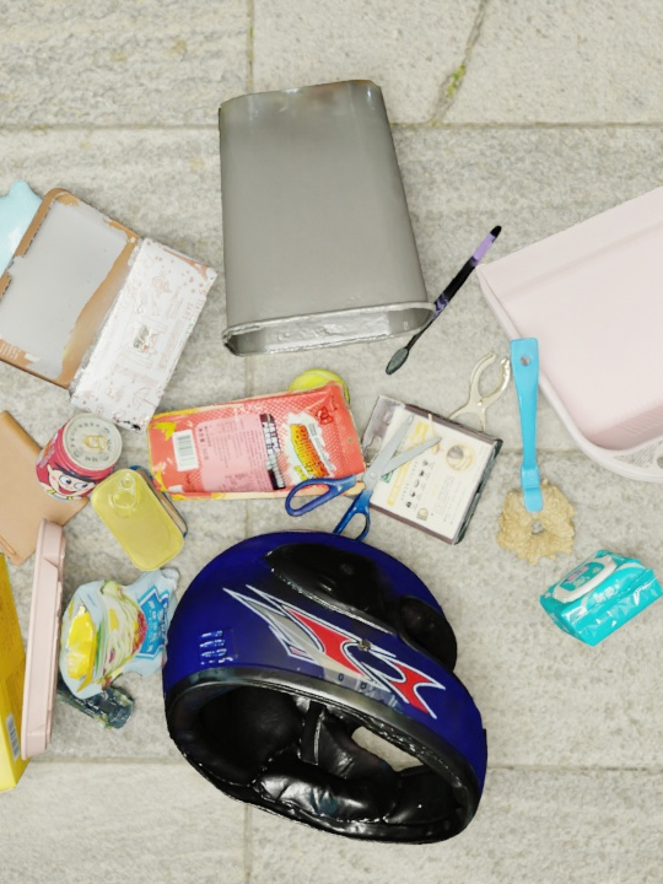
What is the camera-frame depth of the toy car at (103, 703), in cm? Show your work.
Edges: (56, 692), (134, 707)
True size across the line of sight ≈ 8.3 cm
Apparent size = √((134 - 56)² + (707 - 692)²) = 79 px
Focal length ≈ 1130 px
Distance = focal length × true size / apparent size = 1130 × 8.3 / 79 = 118.7 cm
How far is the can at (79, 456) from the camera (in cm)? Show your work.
Edges: (45, 491), (114, 424)
True size across the line of sight ≈ 9.6 cm
Apparent size = √((114 - 45)² + (491 - 424)²) = 96 px
Distance = focal length × true size / apparent size = 1130 × 9.6 / 96 = 113.0 cm
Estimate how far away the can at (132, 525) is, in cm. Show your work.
Edges: (109, 475), (172, 559)
True size across the line of sight ≈ 10.6 cm
Apparent size = √((172 - 109)² + (559 - 475)²) = 105 px
Distance = focal length × true size / apparent size = 1130 × 10.6 / 105 = 114.1 cm
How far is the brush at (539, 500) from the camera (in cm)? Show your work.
Edges: (536, 340), (527, 563)
True size across the line of sight ≈ 21.8 cm
Apparent size = √((536 - 527)² + (563 - 340)²) = 223 px
Distance = focal length × true size / apparent size = 1130 × 21.8 / 223 = 110.5 cm
